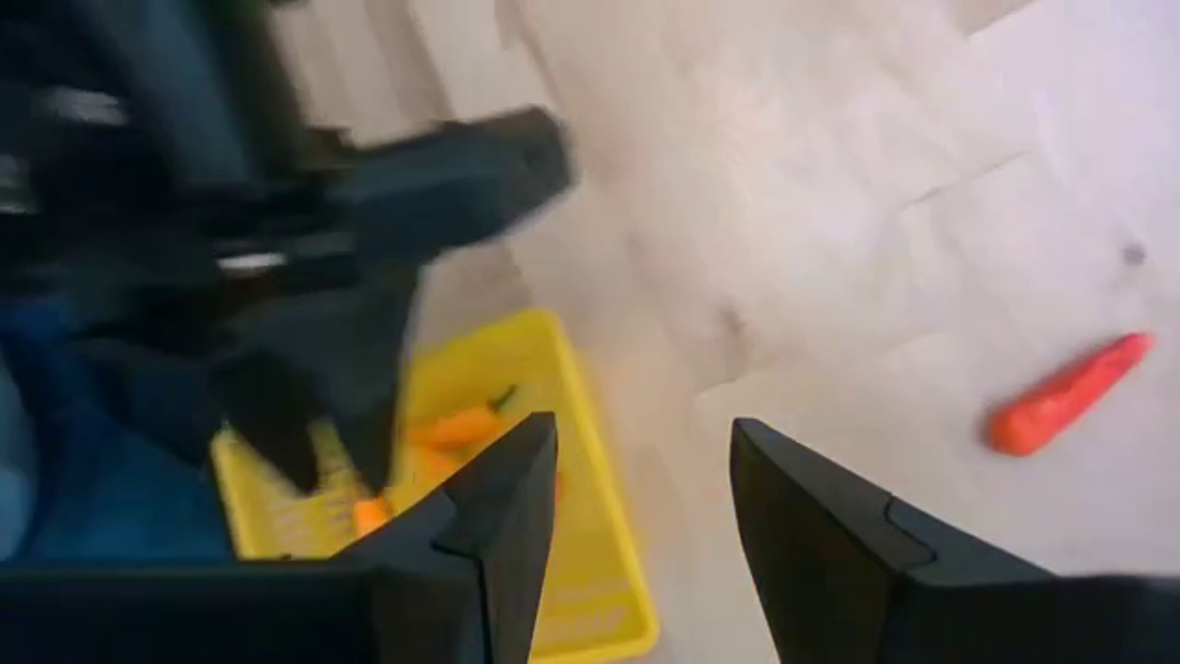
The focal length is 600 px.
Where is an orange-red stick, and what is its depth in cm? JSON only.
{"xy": [1068, 399], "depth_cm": 18.9}
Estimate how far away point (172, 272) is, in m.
0.140
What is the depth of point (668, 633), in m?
0.236
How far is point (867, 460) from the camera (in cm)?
21.6
